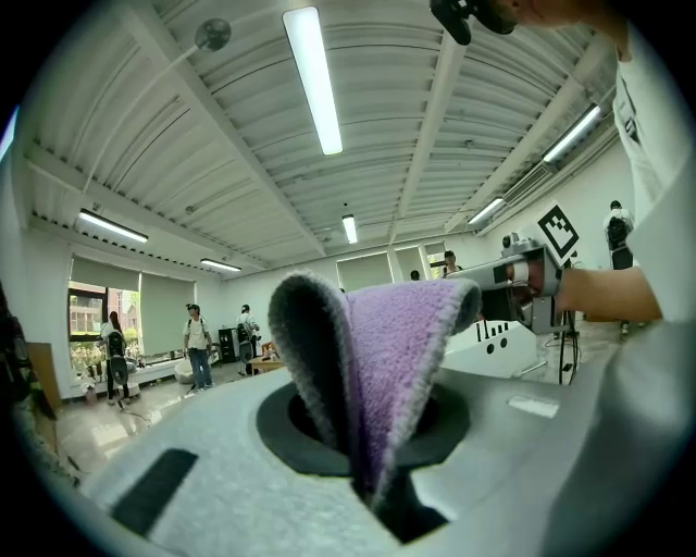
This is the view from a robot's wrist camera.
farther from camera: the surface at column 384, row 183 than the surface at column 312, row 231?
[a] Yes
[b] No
b

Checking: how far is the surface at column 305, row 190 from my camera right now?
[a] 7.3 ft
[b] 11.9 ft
a

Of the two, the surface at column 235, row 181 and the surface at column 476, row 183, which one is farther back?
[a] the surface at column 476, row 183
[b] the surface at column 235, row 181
a

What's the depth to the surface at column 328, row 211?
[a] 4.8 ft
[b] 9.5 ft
b

